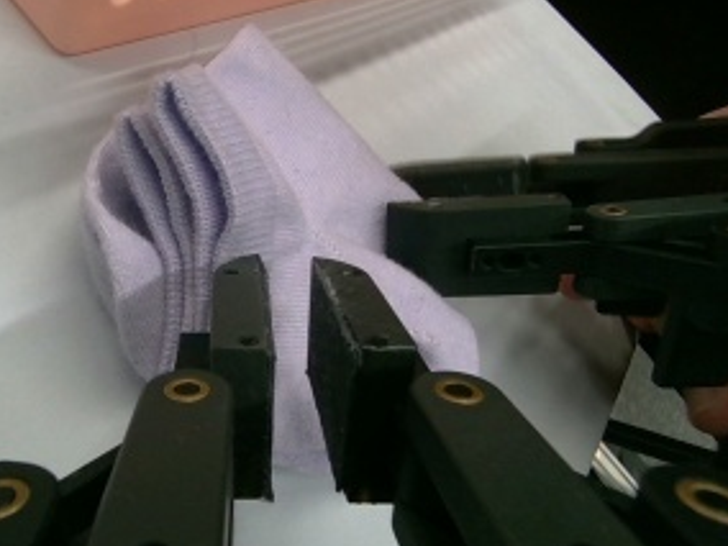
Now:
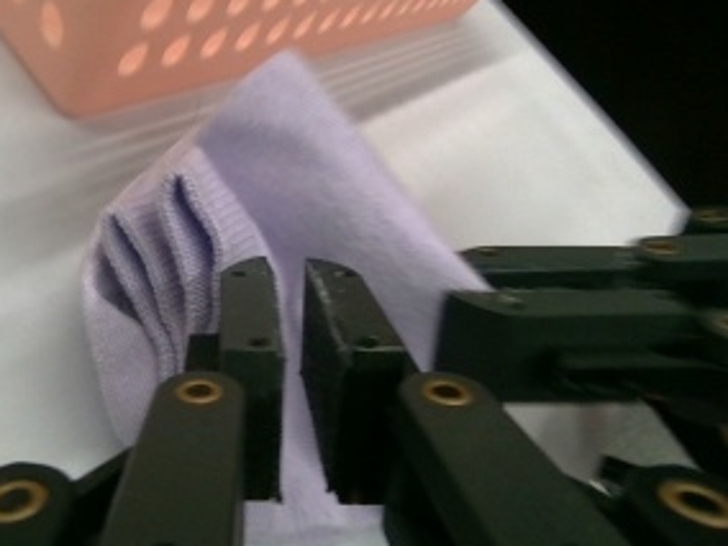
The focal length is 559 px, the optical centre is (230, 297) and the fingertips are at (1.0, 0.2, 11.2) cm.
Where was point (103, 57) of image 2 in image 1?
out of view
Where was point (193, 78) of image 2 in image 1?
[187, 18]
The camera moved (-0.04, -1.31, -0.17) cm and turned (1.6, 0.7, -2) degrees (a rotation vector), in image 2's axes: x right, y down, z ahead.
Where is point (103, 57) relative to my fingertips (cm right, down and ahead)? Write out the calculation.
Match in image 1: out of view, so can't triangulate
Depth: about 13.2 cm
Right of the camera = (x - centre x) * depth / focal length = (103 - 230) * 13.2 / 559 = -3.0 cm
Down from the camera = (y - centre y) * depth / focal length = (57 - 297) * 13.2 / 559 = -5.7 cm
Offset = (right, down, depth) - fingertips = (-3.0, -5.7, 13.2) - (1.0, 0.2, 11.2) = (-4.0, -5.9, 2.0) cm
Between the fingers? no
